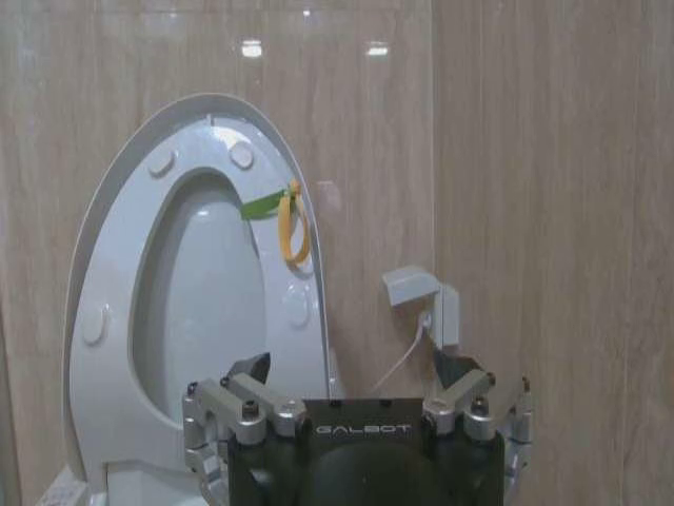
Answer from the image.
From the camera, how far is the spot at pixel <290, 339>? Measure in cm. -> 49.4
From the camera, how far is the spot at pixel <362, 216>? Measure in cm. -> 86.0
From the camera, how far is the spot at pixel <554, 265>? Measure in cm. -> 42.2
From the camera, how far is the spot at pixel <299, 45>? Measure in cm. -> 82.0
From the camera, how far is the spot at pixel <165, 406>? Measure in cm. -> 53.1
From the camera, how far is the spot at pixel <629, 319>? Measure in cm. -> 32.1
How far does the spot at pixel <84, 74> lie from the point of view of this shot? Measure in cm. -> 78.0
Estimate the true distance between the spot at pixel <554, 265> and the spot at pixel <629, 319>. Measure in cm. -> 10.9
